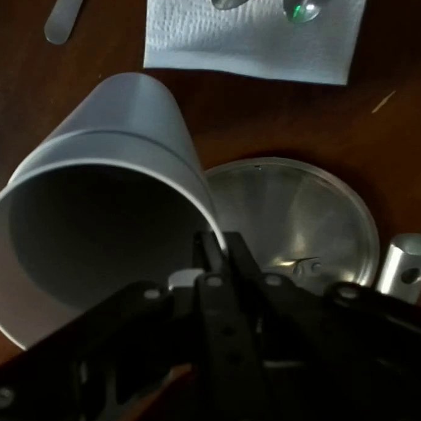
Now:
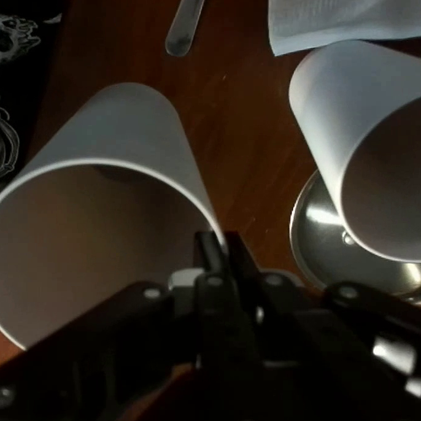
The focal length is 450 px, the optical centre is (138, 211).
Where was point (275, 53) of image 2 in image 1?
[146, 65]
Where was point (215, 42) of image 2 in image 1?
[94, 38]
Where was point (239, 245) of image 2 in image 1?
on the gripper
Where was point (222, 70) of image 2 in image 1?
[98, 69]
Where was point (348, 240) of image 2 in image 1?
hidden
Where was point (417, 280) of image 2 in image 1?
hidden
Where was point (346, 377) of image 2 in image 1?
on the gripper
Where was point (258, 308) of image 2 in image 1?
on the gripper
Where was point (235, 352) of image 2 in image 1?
on the gripper
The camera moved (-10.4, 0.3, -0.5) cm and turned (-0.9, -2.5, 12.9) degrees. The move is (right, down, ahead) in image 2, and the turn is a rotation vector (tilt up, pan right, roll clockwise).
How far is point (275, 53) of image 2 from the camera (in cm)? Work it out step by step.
Same point in image 1: (146, 65)
Lens distortion: small
Corrected for the turn = (146, 65) rotated by (0.9, 2.5, -12.9) degrees = (132, 57)
Shift in x = 132 − 275 = -143 px
Pixels from centre = 132 − 138 = -6 px
Depth = (focal length × move right − pixels from centre × move ahead) ÷ shift = (450 × (-10.4) − (-6) × (-0.5)) ÷ (-143) = (-4680 − 3) ÷ (-143) = -4683 ÷ (-143) = 32.7 cm
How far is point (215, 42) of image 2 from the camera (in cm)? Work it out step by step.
Same point in image 1: (94, 38)
Lens distortion: small
Corrected for the turn = (94, 38) rotated by (0.9, 2.5, -12.9) degrees = (75, 43)
Shift in x = 75 − 215 = -140 px
Pixels from centre = 75 − 138 = -63 px
Depth = (focal length × move right − pixels from centre × move ahead) ÷ shift = (450 × (-10.4) − (-63) × (-0.5)) ÷ (-140) = (-4680 − 31.5) ÷ (-140) = -4711.5 ÷ (-140) = 33.7 cm
